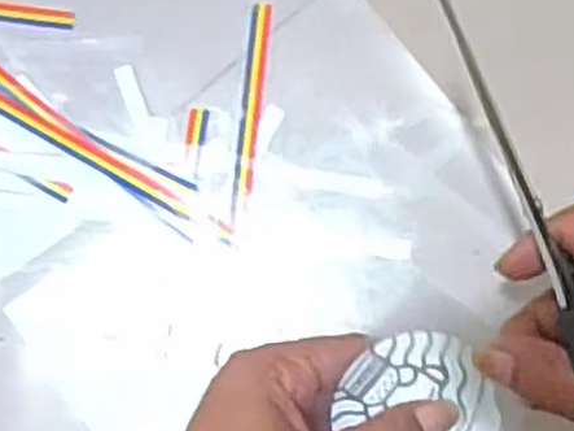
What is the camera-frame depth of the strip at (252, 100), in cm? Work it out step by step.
Edges: (263, 1), (238, 218)
True span parallel to the image plane ~ 11.9 cm
Apparent span = sqrt((263 - 238)**2 + (218 - 1)**2) = 218 px
Focal length ~ 930 px
Depth = focal length * true span / apparent span = 930 * 11.9 / 218 = 50.8 cm
